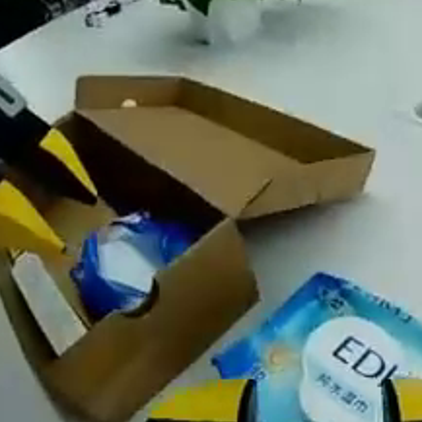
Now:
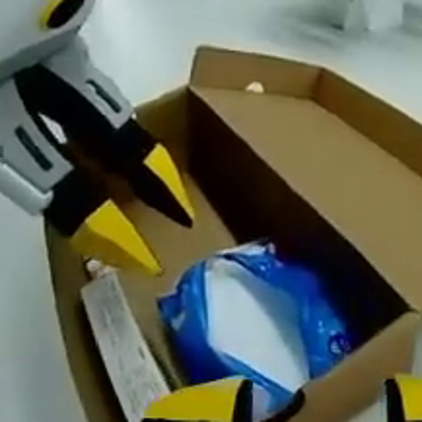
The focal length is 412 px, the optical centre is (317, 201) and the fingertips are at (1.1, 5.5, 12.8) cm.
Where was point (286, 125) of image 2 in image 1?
[153, 126]
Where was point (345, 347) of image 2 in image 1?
[185, 249]
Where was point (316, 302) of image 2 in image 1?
[175, 239]
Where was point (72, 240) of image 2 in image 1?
out of view
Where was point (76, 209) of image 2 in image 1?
out of view
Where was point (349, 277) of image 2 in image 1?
[194, 214]
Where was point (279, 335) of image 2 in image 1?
[150, 265]
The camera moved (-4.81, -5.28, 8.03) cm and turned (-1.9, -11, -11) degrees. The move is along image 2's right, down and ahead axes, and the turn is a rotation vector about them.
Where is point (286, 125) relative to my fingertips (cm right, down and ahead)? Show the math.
Same point in image 1: (153, 126)
Lens distortion: too large to triangulate
Estimated depth ≈ 34.5 cm
Right of the camera = (x - centre x) * depth / focal length = (286 - 317) * 34.5 / 412 = -2.6 cm
Down from the camera = (y - centre y) * depth / focal length = (125 - 201) * 34.5 / 412 = -6.4 cm
Offset = (right, down, depth) - fingertips = (-2.6, -6.4, 34.5) - (1.1, 5.5, 12.8) = (-3.7, -11.9, 21.7) cm
Is that point where the fingertips would close? no
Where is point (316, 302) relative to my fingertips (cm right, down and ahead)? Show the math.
Same point in image 1: (175, 239)
Lens distortion: small
Without the rotation = (175, 239) rotated by (1.9, 11, 11) degrees = (256, 205)
Parallax in y = 205 - 302 = -97 px
Pixels from centre = 205 - 201 = 4 px
Depth = (focal length * move down - pixels from centre * move ahead) / parallax = (412 * (-5.28) - 4 * 8.03) / (-97) = (-2175.36 - 32.12) / (-97) = -2207.48 / (-97) = 22.8 cm
Right of the camera = (x - centre x) * depth / focal length = (316 - 317) * 22.8 / 412 = -0.1 cm
Down from the camera = (y - centre y) * depth / focal length = (302 - 201) * 22.8 / 412 = 5.6 cm
Offset = (right, down, depth) - fingertips = (-0.1, 5.6, 22.8) - (1.1, 5.5, 12.8) = (-1.2, 0.1, 10.0) cm
Is that point where the fingertips would close? no
